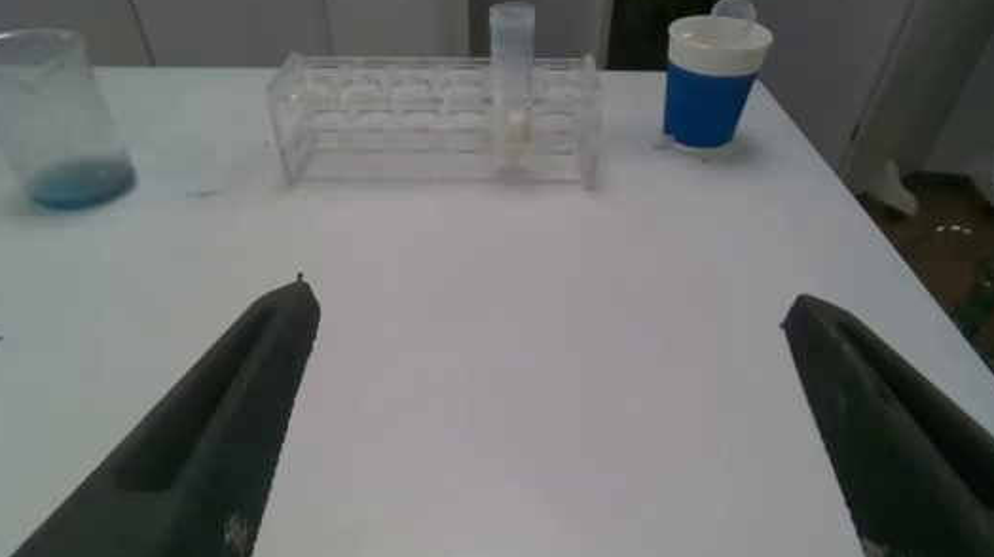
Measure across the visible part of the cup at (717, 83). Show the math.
True span ≈ 6.4 cm
Endpoints: (668, 80), (751, 86)
Span in the image = √((751 - 668)² + (86 - 80)²) = 83 px
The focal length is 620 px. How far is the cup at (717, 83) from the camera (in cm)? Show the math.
Depth = focal length · true span / span in the image = 620 · 6.4 / 83 = 47.8 cm
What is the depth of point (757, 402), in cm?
31.8
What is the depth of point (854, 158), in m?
1.556
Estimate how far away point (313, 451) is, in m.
0.296
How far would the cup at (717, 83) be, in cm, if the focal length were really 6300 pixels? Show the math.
Depth = focal length · true span / span in the image = 6300 · 6.4 / 83 = 485.8 cm
